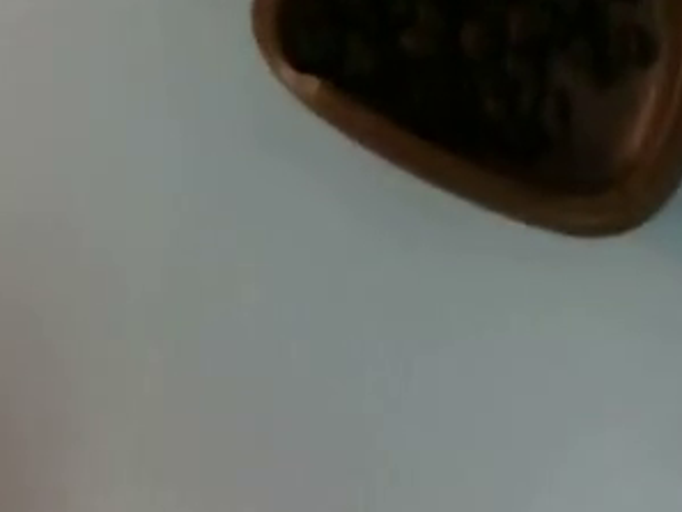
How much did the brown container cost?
The photo can't show what the brown container cost.
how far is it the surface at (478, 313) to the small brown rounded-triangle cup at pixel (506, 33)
2.4 inches
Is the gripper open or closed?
Can't tell, no gripper visible
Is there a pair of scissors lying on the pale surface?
No, there are no scissors in view.
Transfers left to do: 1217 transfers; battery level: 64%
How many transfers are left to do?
There are 1217 transfers left to do.
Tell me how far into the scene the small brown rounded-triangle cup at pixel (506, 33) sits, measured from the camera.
11.3 inches
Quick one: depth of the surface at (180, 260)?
12.6 inches
